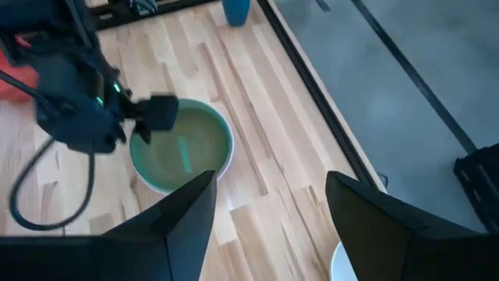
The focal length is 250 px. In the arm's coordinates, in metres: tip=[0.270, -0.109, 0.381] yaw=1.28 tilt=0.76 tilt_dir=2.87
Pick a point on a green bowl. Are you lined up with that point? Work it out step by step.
Green bowl: at (188, 151)
Where the gripper would land if lowered straight down: (258, 233)
Error right in the picture ≈ -0.134 m
Error up in the picture ≈ 0.145 m
Picture right, in the arm's axes = (cos(yaw), sin(yaw)) = (cos(1.28), sin(1.28)) = (0.287, 0.958)
Picture up, in the arm's axes = (-sin(yaw), cos(yaw)) = (-0.958, 0.287)
Move = error right × picture right + error up × picture up = -0.134 × (0.287, 0.958) + 0.145 × (-0.958, 0.287) = (-0.177, -0.087) m
Goal = tip + move = (0.270, -0.109) + (-0.177, -0.087) = (0.093, -0.196) m
Distance to move = √((-0.177)² + (-0.087)²) = 0.197 m
Lined up (within 0.02 m)? 0.197 ≥ 0.02, so no
